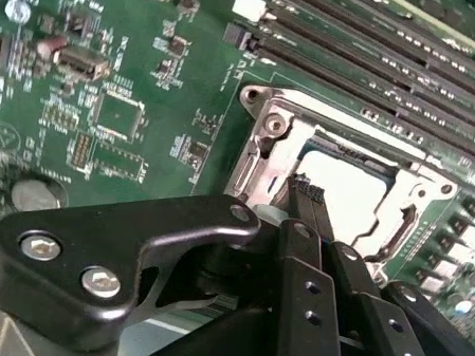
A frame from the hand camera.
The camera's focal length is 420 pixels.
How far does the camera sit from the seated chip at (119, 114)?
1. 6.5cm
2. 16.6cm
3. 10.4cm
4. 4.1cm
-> 2
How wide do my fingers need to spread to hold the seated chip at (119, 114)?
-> 1.7cm.
